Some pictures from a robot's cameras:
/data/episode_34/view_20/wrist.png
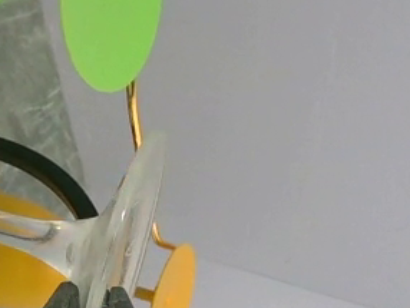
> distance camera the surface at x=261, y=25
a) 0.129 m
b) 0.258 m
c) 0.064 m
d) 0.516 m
d)
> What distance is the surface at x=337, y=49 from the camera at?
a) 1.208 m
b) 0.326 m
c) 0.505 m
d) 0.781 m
c)
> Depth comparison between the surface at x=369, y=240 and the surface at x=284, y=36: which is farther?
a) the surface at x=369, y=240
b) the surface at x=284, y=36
a)
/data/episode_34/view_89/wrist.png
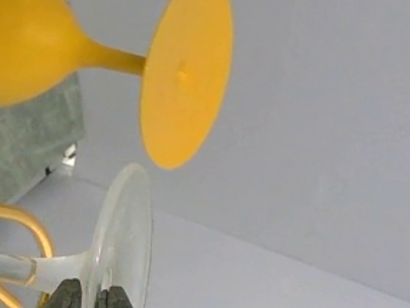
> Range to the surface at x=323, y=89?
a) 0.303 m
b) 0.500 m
b)
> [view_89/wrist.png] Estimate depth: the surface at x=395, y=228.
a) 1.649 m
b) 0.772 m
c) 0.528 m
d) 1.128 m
c)
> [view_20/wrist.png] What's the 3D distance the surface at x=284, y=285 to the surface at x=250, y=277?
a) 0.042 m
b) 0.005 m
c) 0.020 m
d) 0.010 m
a)
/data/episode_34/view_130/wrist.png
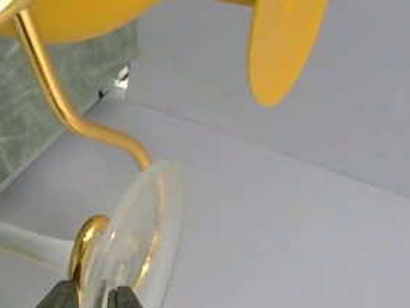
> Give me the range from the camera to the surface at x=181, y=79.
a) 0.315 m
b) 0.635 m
b)
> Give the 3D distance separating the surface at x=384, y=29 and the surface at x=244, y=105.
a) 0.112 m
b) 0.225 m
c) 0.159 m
c)
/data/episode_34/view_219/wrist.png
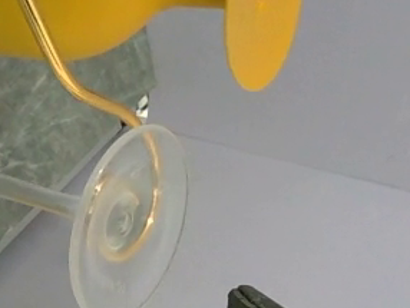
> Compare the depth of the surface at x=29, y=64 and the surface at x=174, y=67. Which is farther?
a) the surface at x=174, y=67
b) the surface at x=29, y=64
a)
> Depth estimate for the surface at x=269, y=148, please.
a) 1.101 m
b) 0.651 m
b)
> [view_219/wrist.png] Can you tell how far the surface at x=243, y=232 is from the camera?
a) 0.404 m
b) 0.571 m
b)
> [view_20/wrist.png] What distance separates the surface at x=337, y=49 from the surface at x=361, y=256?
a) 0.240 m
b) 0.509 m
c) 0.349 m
a)
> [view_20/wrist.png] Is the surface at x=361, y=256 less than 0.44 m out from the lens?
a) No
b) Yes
a)
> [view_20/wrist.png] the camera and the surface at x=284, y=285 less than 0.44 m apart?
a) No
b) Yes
a)
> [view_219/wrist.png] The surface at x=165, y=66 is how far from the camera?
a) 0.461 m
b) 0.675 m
b)
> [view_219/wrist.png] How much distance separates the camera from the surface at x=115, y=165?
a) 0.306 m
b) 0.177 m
b)
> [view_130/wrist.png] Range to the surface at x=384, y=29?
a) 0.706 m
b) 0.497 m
b)
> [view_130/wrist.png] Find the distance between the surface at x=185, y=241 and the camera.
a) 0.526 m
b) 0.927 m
a)
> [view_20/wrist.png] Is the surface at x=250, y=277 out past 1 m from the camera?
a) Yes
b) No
b)
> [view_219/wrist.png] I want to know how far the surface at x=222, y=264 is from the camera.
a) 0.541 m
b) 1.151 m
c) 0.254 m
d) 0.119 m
a)
